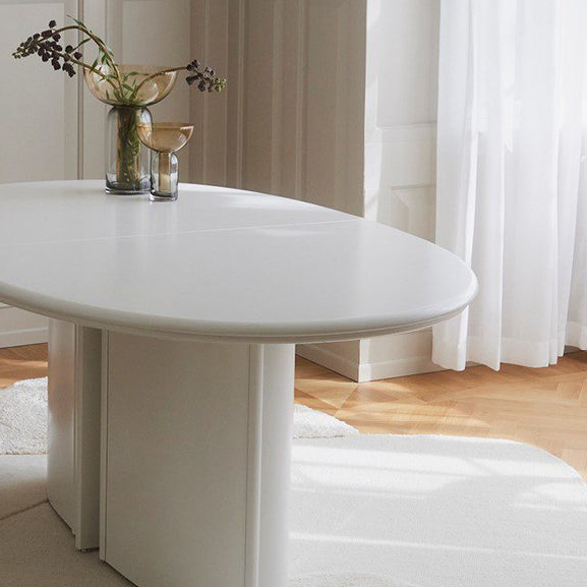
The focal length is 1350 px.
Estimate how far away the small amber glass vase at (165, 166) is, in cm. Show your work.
Opposite edges: (165, 122), (165, 200)
Actual size ≈ 17.3 cm
Apparent size = 200 - 122 = 78 px
Distance from the camera = focal length × actual size / apparent size = 1350 × 17.3 / 78 = 299.4 cm
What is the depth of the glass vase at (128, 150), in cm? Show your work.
Opposite edges: (129, 106), (127, 195)
Actual size ≈ 20.6 cm
Apparent size = √((129 - 127)² + (195 - 106)²) = 89 px
Distance from the camera = focal length × actual size / apparent size = 1350 × 20.6 / 89 = 312.5 cm
